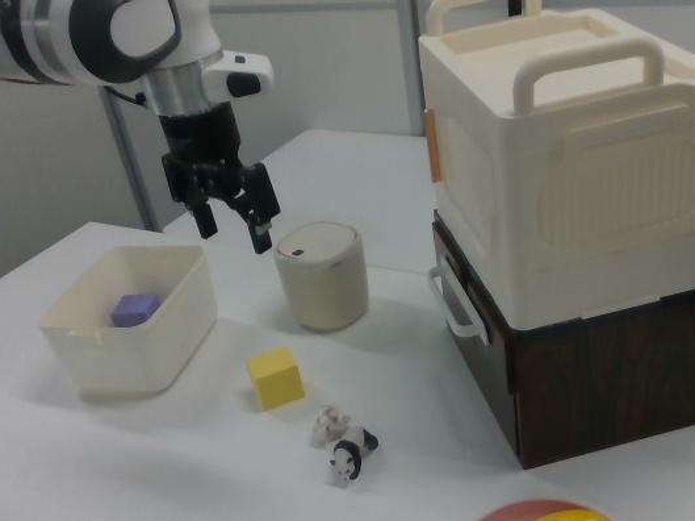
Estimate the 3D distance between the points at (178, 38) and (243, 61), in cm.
8.3
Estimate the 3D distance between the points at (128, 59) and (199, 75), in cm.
9.8
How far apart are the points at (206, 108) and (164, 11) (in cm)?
11.6
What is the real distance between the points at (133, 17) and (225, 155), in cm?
18.0
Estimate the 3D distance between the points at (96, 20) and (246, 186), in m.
0.221
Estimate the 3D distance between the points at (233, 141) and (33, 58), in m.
0.205
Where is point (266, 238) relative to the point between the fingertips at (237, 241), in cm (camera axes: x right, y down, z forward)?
4.0, 0.1, -4.2
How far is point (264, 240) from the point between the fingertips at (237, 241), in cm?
5.9
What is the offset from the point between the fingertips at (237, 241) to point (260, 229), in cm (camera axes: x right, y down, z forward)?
3.6, -0.8, -5.2
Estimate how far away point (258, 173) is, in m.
0.832
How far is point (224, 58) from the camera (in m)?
0.797
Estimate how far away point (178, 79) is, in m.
0.771
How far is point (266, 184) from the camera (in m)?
0.842
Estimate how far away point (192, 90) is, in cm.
77.9
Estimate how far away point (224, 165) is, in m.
0.838
